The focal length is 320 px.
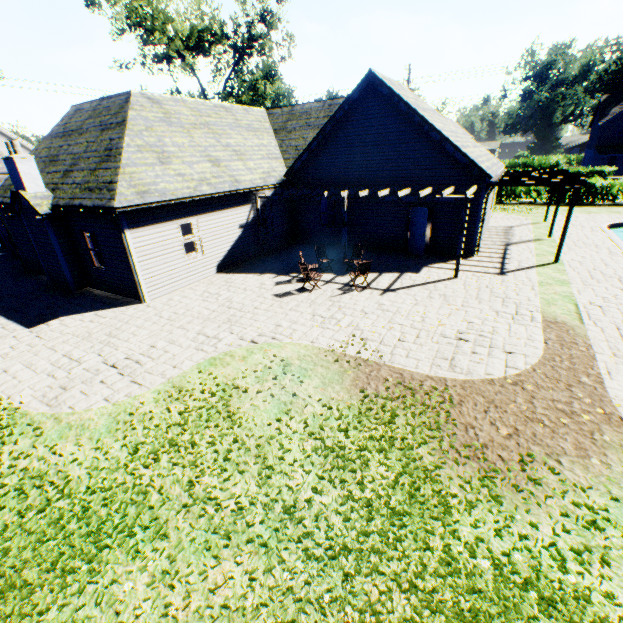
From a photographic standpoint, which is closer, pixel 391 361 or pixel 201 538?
pixel 201 538

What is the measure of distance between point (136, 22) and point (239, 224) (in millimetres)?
31792

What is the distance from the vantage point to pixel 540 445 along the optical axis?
17.5 feet

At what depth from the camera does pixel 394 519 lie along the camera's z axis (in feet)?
14.4

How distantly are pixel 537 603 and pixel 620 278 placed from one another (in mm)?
12746

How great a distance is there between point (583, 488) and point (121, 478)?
6.98 m

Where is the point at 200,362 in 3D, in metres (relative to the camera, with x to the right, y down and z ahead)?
(-2.83, 1.30, 8.17)

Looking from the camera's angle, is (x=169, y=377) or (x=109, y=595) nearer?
(x=109, y=595)

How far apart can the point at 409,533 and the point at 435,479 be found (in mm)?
920

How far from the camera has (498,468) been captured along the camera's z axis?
16.4 ft

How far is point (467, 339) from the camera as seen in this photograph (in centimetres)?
845

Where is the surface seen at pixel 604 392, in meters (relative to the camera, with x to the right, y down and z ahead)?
(5.87, 1.62, 6.39)

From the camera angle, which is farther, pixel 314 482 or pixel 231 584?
pixel 314 482

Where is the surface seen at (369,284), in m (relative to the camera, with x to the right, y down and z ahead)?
(2.26, -1.05, 12.45)

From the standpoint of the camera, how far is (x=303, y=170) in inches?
687

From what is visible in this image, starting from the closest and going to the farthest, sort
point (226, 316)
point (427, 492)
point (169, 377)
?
point (427, 492) → point (169, 377) → point (226, 316)

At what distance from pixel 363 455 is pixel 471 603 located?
2.17 meters

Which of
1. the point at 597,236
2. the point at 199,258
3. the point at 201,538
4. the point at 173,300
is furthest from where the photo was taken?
the point at 597,236

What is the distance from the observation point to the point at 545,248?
1551 centimetres

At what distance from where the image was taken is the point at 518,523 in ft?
14.0

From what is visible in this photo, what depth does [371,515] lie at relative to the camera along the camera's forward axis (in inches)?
173

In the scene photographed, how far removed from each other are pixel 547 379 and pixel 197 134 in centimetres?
1711

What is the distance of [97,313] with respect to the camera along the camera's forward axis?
37.2 ft
